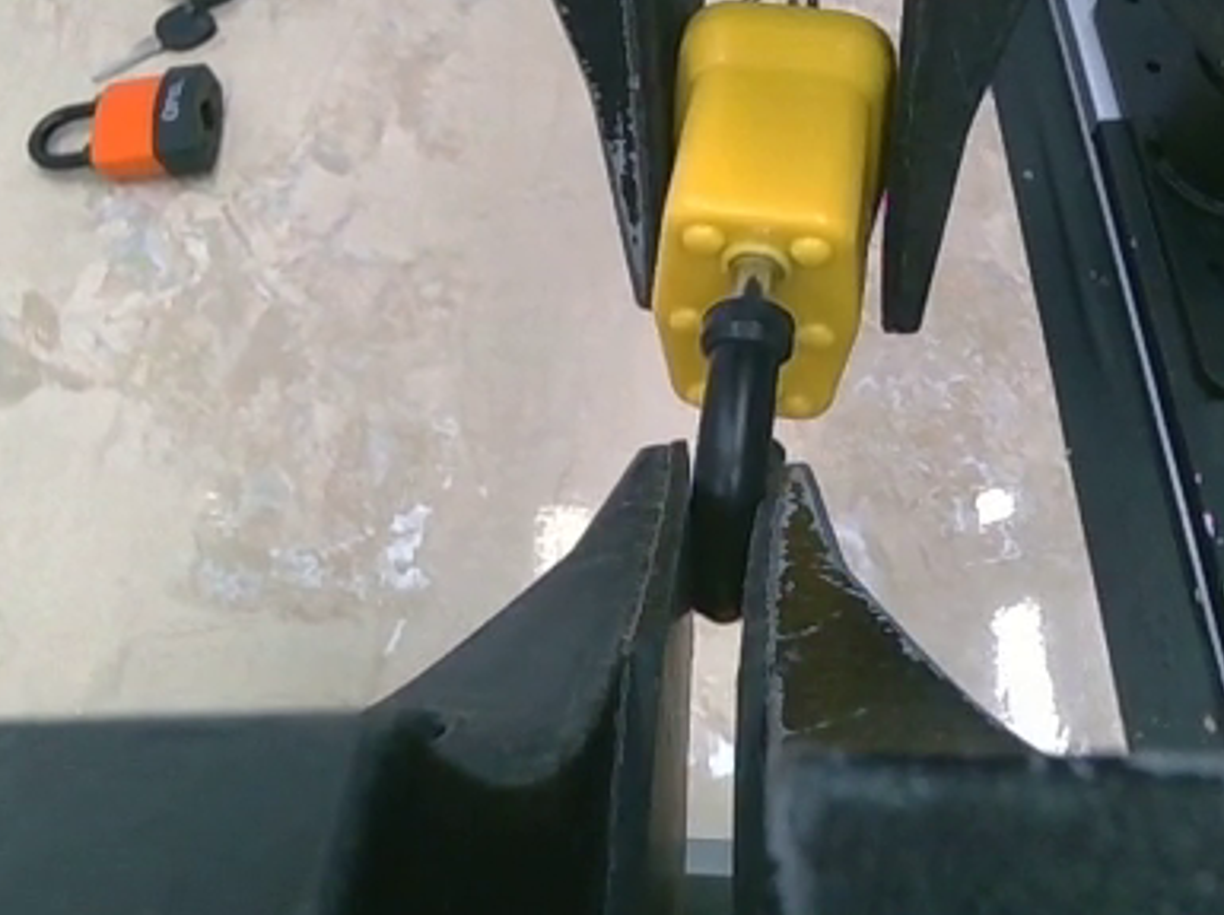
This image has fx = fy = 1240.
- How far away does the small orange padlock at [157, 125] sit from the point where this was shot?
1: 47.5 cm 2: 103.9 cm
- 1
- Please, the length of the small orange padlock at [157, 125]?
1: 13.2 cm 2: 7.6 cm
- 2
- How far is the yellow padlock at [780, 81] from where the picture was taken?
1: 26.4 cm 2: 15.3 cm
- 2
